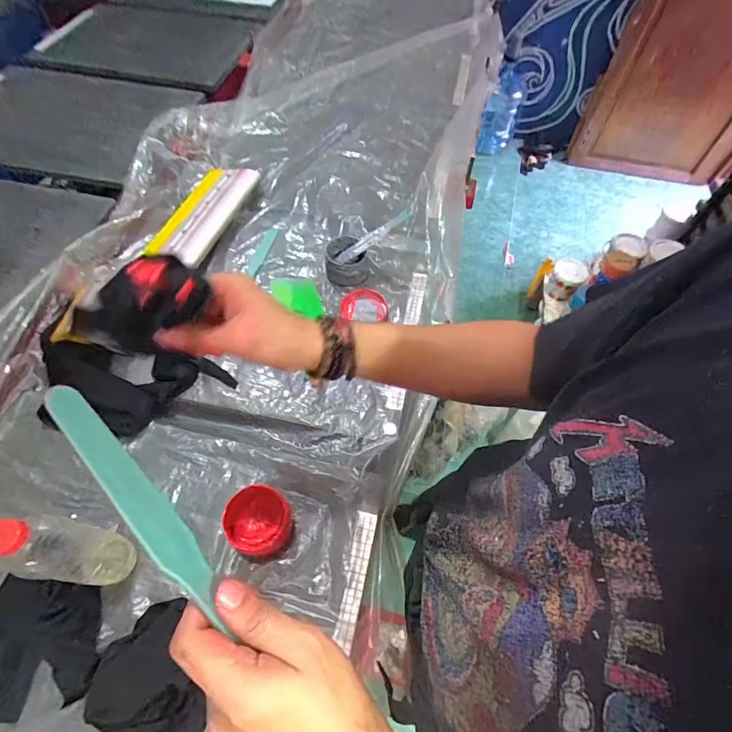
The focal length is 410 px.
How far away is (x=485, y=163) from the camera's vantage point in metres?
2.525

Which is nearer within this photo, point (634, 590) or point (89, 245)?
point (634, 590)

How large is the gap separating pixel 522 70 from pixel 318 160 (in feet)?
6.073

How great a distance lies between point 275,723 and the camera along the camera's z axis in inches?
8.38

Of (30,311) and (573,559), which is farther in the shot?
(30,311)

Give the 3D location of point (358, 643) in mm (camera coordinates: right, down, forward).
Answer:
(-10, 367, 546)

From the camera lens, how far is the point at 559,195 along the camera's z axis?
2441 millimetres

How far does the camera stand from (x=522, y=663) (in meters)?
0.227

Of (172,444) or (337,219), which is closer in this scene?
(172,444)

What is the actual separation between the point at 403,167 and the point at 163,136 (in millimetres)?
631

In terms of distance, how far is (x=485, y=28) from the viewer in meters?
1.505

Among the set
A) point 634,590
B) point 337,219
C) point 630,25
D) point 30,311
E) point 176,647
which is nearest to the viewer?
point 634,590

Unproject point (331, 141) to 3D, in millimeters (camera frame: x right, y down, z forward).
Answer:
(-96, -623, 1145)

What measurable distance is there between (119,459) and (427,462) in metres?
0.900

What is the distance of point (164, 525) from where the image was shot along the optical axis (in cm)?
23.8

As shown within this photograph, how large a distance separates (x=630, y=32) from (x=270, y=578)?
262.1 cm

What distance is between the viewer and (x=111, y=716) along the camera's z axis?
0.476m

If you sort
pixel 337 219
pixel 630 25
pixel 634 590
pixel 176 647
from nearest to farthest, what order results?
pixel 634 590 < pixel 176 647 < pixel 337 219 < pixel 630 25

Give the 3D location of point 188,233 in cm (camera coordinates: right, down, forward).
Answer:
(-38.7, -28.8, 89.6)

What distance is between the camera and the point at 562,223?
7.591 feet

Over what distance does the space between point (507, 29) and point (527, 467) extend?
7.354 feet

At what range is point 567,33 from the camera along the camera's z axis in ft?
6.671

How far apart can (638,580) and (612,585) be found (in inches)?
0.65
